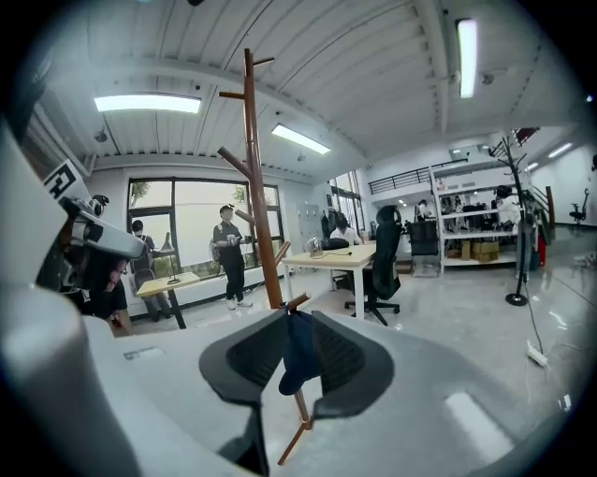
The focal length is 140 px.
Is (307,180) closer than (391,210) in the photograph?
No

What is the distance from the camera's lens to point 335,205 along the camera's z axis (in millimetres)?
5302

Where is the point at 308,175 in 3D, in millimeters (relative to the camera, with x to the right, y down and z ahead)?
(303, -1960, 4151)

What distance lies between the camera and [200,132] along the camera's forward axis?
5.390ft

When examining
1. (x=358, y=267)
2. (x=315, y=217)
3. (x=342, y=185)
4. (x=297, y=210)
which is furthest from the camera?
(x=342, y=185)

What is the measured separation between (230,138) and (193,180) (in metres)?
1.24

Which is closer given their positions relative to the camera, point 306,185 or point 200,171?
point 200,171

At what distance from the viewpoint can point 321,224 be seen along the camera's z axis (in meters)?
4.29

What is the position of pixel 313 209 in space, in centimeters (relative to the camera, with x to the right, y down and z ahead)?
(42.5, -81.3, 382.0)

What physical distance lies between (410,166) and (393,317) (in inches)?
243.57

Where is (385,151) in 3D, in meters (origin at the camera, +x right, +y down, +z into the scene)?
(2.086, -2.077, 2.746)

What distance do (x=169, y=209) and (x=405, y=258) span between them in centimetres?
484.9

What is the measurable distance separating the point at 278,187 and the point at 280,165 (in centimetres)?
65.8

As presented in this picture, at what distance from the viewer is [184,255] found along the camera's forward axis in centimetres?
232.8

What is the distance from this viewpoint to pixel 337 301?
183.8 centimetres

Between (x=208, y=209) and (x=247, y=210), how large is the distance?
923mm

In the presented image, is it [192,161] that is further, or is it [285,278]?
[192,161]

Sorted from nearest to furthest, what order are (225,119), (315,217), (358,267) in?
1. (358,267)
2. (225,119)
3. (315,217)

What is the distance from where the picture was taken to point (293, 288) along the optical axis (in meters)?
2.61

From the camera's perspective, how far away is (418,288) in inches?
63.14

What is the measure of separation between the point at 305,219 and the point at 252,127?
10.788ft

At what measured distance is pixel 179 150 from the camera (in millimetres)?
1836

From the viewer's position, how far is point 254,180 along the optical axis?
0.964ft
